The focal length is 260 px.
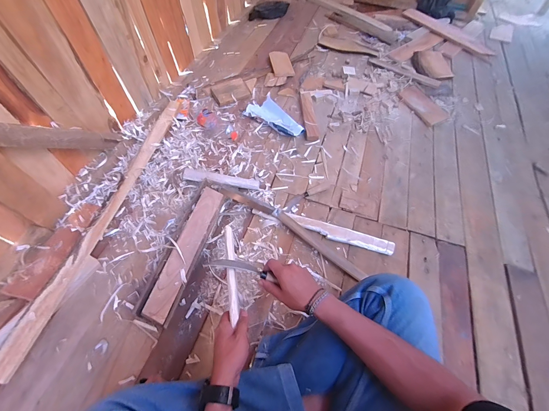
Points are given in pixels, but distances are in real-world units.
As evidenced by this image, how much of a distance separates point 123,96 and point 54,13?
29.3 cm

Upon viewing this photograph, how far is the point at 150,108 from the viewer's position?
1.028 metres

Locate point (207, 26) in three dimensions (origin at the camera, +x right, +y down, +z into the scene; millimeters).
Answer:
(-326, -877, 1288)

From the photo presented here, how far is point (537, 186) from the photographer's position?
3.285 feet

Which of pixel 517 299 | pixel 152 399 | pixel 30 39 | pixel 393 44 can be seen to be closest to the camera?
pixel 152 399

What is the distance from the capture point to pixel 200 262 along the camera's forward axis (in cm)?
74.6

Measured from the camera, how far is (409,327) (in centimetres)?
47.9

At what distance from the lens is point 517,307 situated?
74.1 centimetres

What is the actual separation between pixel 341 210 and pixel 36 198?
0.859 m

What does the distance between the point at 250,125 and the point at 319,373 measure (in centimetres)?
86.8

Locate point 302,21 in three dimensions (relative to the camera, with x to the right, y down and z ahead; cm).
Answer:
(17.0, -110.0, 157.4)

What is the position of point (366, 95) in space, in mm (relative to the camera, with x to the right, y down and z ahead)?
(417, -502, 1199)

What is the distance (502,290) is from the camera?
0.764m

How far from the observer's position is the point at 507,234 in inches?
34.27

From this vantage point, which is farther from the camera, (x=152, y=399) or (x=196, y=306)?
(x=196, y=306)

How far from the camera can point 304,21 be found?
5.157ft

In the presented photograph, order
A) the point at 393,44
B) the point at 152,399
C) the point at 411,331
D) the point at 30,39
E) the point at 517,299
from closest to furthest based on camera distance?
the point at 152,399 < the point at 411,331 < the point at 30,39 < the point at 517,299 < the point at 393,44

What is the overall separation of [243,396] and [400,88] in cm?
132.7

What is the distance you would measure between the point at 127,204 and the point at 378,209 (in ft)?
2.649

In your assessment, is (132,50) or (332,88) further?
(332,88)

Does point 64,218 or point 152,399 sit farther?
point 64,218

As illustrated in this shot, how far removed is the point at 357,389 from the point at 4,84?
0.983m

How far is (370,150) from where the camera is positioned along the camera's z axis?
3.430 ft
